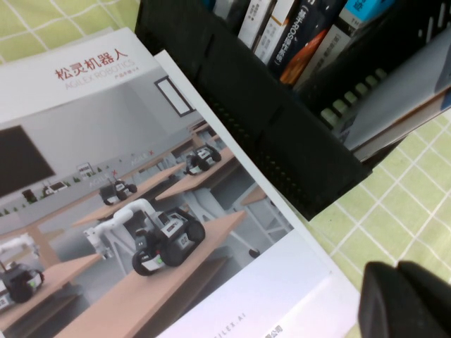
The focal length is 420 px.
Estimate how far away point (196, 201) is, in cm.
33.7
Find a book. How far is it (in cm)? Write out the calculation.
Position in the image: (277, 22)
Opposite edges: (266, 25), (283, 33)
Apparent size = sqrt((283 - 266)^2 + (33 - 25)^2) = 19 px
Actual size: about 1.5 cm
Depth = focal length * actual size / apparent size = 420 * 1.5 / 19 = 33.2 cm
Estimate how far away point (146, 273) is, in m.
0.298
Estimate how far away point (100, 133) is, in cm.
34.1
